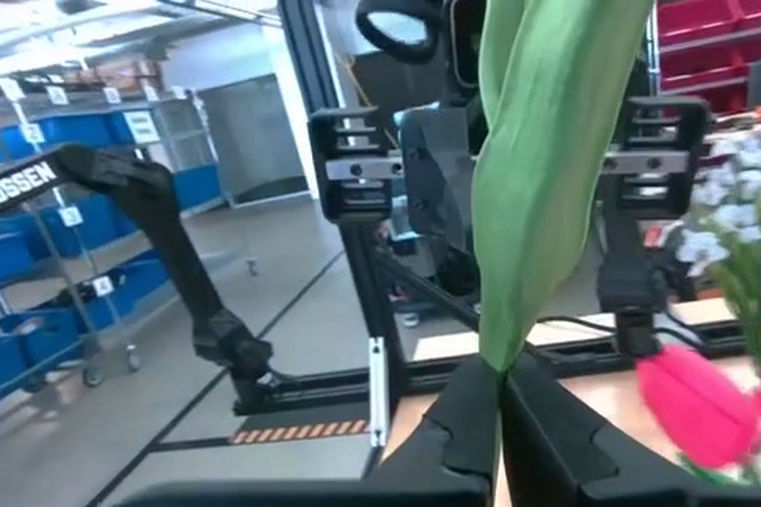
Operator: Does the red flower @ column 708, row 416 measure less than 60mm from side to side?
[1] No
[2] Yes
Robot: [2]
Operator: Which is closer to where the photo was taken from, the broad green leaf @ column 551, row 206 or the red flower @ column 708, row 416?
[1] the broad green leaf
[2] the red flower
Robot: [1]
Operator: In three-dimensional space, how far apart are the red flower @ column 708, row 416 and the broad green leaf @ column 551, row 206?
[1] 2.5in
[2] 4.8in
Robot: [2]
